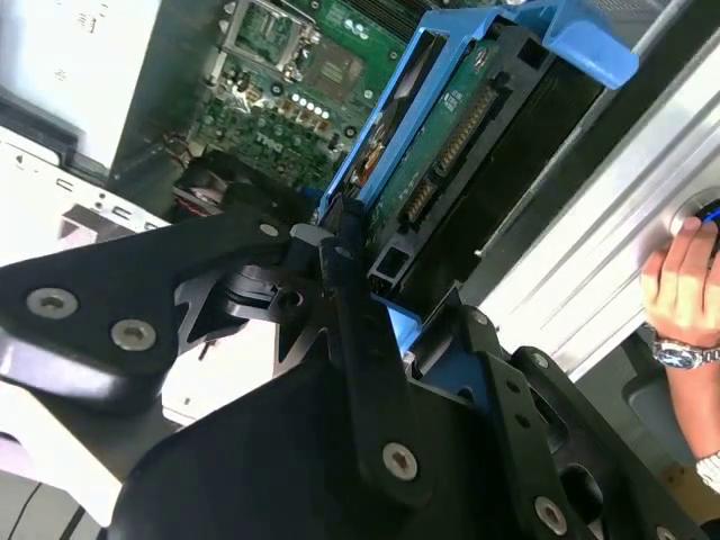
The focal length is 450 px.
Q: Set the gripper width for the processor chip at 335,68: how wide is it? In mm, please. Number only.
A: 42
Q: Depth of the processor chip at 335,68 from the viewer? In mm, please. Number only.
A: 381
